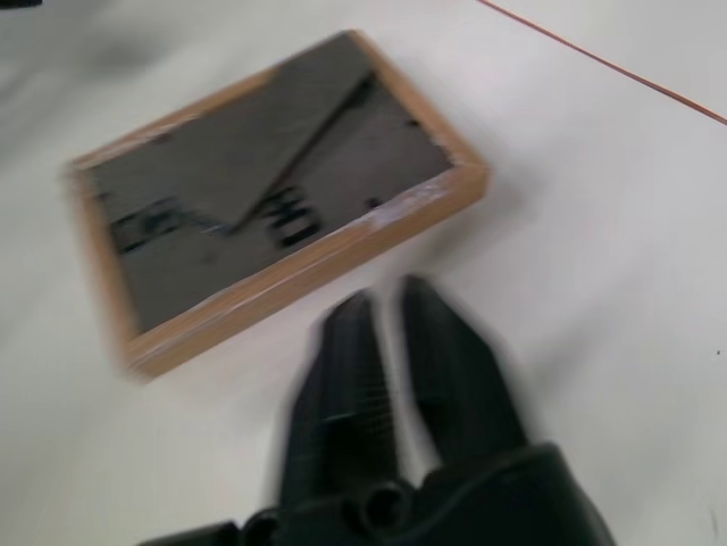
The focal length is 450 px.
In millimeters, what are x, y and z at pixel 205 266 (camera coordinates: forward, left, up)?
(160, 54, 2)

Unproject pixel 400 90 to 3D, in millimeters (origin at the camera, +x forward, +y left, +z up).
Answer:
(190, -18, 77)

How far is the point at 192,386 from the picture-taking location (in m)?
0.158

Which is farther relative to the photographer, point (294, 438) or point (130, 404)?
point (130, 404)

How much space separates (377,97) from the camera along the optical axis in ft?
0.623

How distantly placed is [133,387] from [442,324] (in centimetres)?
12.8

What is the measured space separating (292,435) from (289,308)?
102 mm

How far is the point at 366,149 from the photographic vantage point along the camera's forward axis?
6.99 inches

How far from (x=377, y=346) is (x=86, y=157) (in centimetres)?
17.7

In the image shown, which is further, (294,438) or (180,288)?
(180,288)

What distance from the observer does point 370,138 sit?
180 millimetres

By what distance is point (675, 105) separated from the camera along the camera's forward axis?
0.197 metres

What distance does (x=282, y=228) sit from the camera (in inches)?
6.46

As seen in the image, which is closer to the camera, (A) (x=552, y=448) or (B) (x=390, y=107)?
(A) (x=552, y=448)

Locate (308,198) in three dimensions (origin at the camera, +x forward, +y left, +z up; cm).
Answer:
(16.9, 1.9, 2.8)

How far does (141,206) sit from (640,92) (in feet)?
0.733

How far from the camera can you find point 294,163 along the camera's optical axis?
6.99 inches

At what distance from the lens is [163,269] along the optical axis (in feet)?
0.528

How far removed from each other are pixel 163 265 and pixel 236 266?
0.028 m

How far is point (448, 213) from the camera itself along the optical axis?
176 millimetres

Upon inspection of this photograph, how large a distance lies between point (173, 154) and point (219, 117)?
0.084 feet
